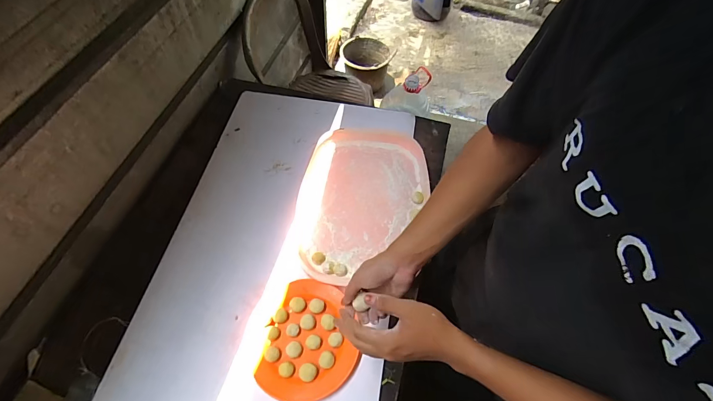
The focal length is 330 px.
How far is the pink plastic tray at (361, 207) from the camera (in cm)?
79.9
